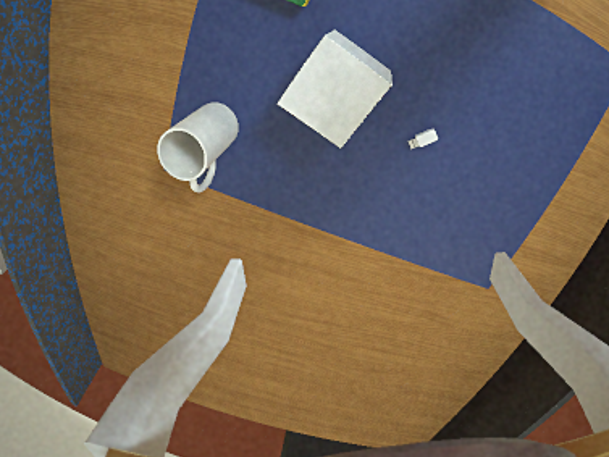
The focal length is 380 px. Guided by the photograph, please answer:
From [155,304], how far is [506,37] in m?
0.798

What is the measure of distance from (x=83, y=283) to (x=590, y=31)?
107.1cm

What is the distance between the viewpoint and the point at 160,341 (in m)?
0.856

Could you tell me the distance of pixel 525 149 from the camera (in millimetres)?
456

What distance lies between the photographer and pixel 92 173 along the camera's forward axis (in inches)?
24.35

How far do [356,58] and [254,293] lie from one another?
466mm

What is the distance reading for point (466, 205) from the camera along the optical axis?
522 millimetres

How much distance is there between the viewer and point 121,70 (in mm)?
502

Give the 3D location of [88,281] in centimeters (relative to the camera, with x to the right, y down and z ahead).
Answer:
(-50.6, 12.8, 79.4)

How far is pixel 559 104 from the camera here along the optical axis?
0.410 meters

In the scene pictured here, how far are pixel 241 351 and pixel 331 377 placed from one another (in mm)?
206

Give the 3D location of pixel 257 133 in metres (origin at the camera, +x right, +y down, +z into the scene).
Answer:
(-0.067, -0.132, 0.521)

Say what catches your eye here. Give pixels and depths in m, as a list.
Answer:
- box (336, 88): 0.381 m
- mug (186, 149): 0.498 m
- USB stick (424, 139): 0.472 m

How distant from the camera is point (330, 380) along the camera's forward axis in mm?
813

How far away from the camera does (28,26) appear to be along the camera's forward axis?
442 mm
